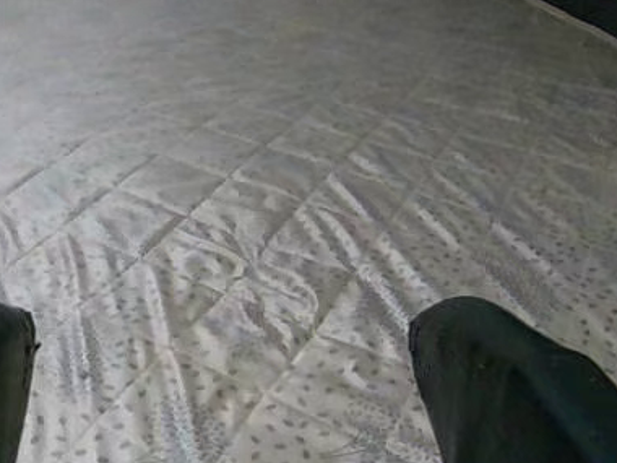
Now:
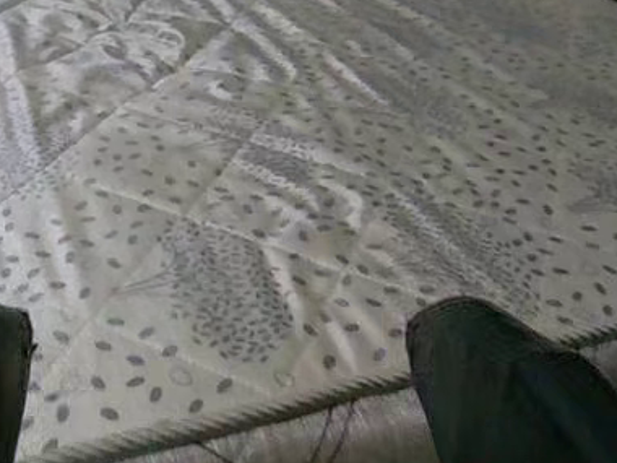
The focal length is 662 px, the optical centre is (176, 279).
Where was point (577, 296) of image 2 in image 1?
out of view
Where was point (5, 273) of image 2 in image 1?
out of view
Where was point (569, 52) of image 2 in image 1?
out of view
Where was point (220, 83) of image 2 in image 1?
[354, 365]
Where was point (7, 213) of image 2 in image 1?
out of view
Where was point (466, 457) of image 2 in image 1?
on the gripper
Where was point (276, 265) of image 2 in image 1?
out of view
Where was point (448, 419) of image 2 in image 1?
on the gripper
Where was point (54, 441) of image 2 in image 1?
out of view
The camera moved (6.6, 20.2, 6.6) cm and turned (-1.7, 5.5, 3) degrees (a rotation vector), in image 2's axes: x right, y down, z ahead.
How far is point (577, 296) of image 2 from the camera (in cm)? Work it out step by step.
Same point in image 1: out of view, so can't triangulate
Depth ≈ 36.1 cm
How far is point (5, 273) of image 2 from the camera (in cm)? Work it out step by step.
Same point in image 1: out of view, so can't triangulate
Depth ≈ 34.7 cm
